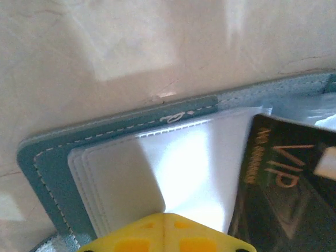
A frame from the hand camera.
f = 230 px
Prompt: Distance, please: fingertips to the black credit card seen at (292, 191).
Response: 5.0 cm

